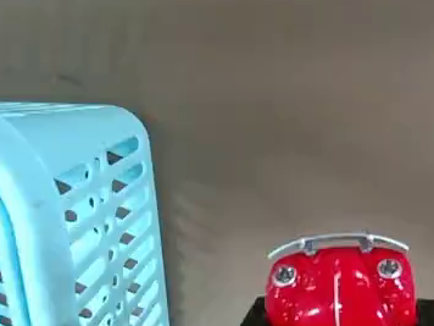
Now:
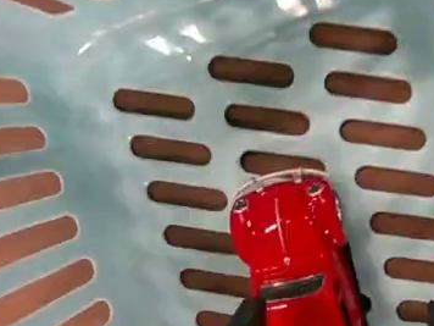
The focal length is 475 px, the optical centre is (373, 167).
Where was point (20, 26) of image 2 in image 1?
out of view
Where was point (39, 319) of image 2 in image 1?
out of view
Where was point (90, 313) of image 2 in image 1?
out of view
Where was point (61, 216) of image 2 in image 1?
out of view
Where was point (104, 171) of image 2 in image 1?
out of view
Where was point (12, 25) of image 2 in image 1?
out of view
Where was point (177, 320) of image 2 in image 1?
out of view
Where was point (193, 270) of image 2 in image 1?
out of view
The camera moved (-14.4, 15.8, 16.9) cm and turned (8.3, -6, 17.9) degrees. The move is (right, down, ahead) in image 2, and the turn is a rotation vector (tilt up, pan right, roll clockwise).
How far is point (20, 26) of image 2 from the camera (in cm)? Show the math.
Same point in image 1: out of view, so can't triangulate
Depth ~ 17.9 cm
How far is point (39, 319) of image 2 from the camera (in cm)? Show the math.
Same point in image 1: out of view, so can't triangulate
Depth ~ 16.8 cm
